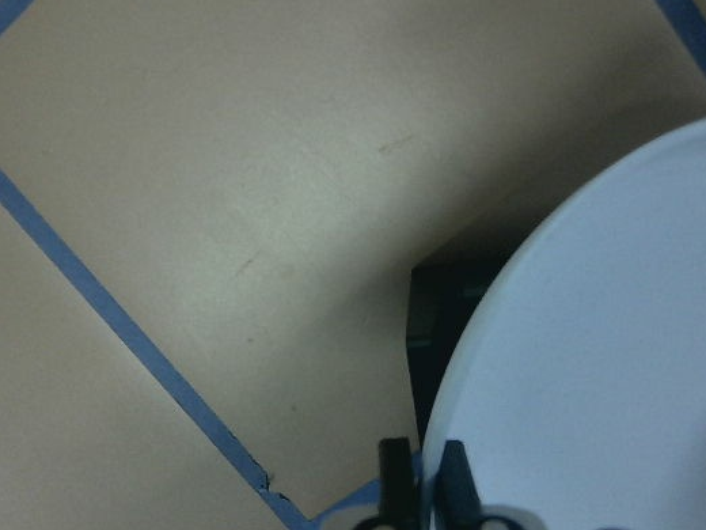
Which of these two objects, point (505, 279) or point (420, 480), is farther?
point (505, 279)

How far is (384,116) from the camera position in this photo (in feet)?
0.743

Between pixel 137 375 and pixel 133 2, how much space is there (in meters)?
0.145

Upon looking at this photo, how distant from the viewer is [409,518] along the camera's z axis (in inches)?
4.74

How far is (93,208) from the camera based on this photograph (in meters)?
0.247

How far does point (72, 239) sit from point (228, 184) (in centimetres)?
6.8

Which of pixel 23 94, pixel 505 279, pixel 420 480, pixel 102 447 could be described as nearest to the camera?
pixel 420 480

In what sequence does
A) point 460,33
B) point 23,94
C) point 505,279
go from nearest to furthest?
point 505,279, point 460,33, point 23,94

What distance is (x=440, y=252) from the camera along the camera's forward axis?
23.7 centimetres

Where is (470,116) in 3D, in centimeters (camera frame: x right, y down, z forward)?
(4.2, -5.3, 22.3)

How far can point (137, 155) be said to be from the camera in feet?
0.788

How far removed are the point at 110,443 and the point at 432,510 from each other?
18.0 cm

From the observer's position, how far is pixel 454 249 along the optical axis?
0.237 m

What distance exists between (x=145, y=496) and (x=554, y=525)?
172 millimetres

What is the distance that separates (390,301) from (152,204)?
0.099 meters

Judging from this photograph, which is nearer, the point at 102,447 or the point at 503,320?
the point at 503,320

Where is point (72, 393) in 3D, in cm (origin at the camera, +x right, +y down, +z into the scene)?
(-11.8, 5.4, 26.9)

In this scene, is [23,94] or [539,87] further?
[23,94]

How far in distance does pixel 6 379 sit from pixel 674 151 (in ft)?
0.891

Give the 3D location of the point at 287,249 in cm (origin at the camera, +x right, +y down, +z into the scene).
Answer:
(-2.5, -0.6, 24.3)

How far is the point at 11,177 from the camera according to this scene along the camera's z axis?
9.74 inches

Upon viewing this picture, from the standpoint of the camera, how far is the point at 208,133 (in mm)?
235

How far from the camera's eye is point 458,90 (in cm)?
22.2
